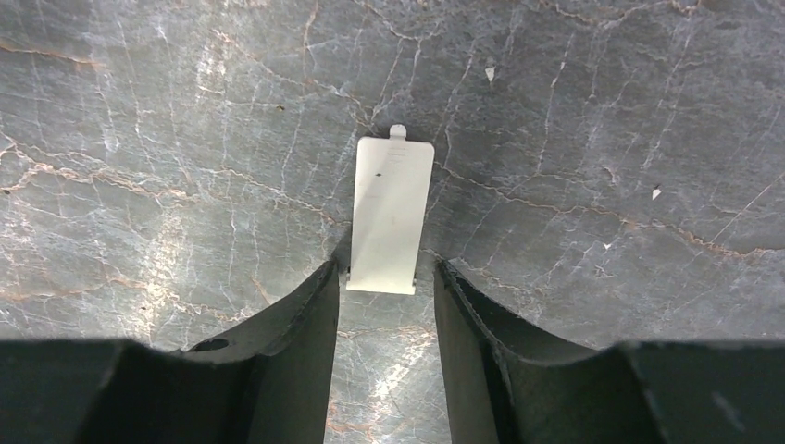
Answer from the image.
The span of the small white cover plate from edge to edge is 2.4 centimeters.
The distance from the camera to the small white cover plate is 12.7 centimeters.
